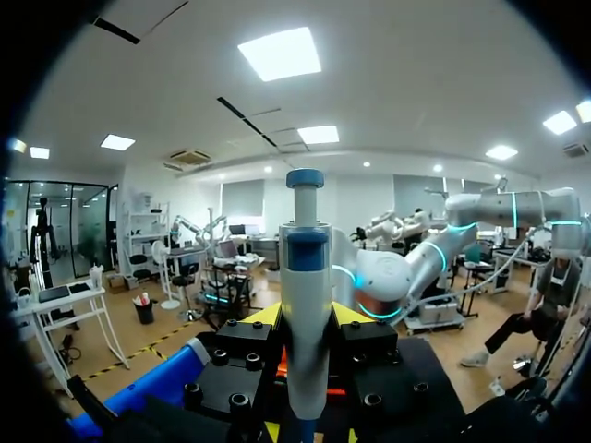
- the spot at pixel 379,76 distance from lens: 137.7 cm
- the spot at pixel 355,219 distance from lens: 505.7 cm
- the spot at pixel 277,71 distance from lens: 133.4 cm
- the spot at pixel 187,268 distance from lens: 196.5 cm
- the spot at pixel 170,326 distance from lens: 174.4 cm
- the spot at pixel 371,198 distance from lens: 498.1 cm
